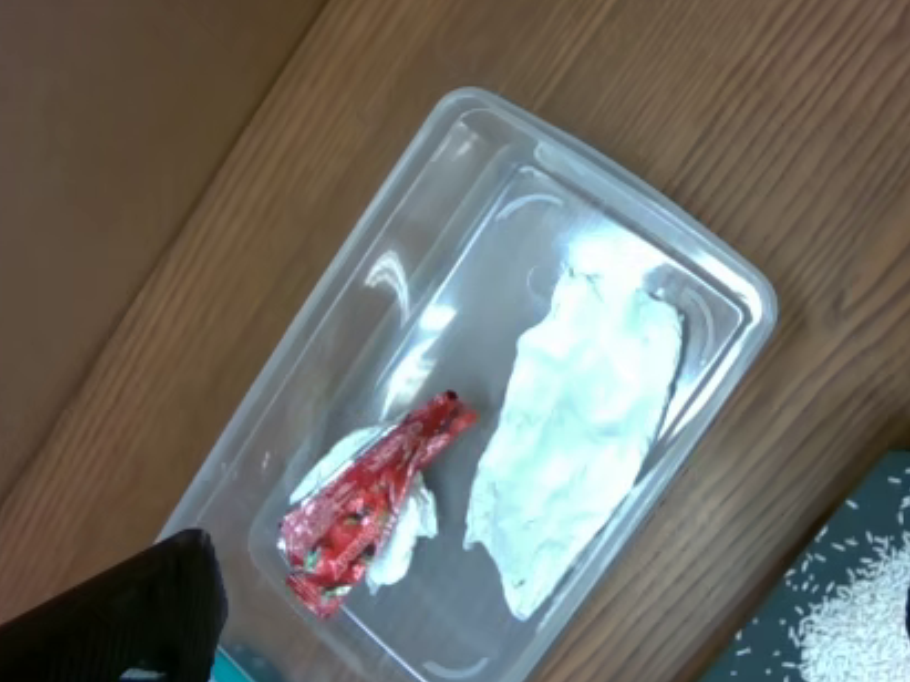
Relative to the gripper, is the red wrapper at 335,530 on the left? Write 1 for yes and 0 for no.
1
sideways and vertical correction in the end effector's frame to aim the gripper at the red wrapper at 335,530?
left by 5.1 inches, then down by 8.2 inches
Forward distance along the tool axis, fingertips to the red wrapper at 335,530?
roughly 9.5 inches
